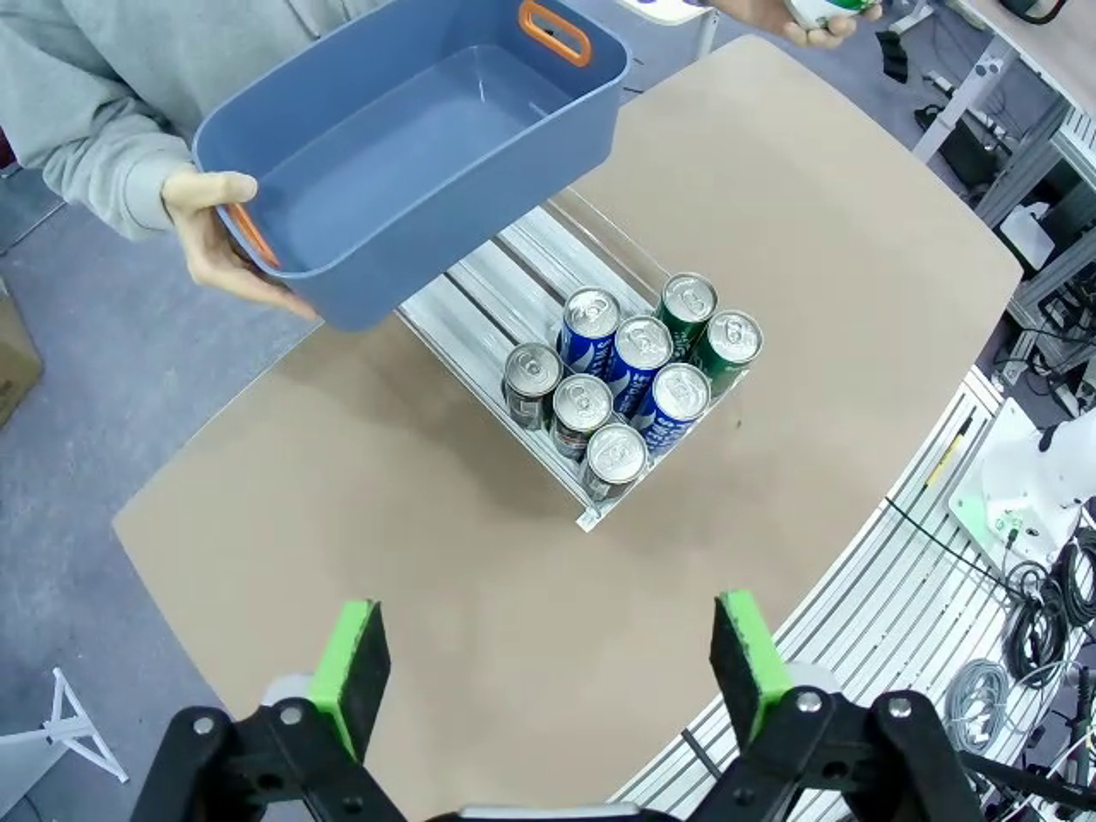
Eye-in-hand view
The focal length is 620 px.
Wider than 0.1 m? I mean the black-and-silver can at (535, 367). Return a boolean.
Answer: False
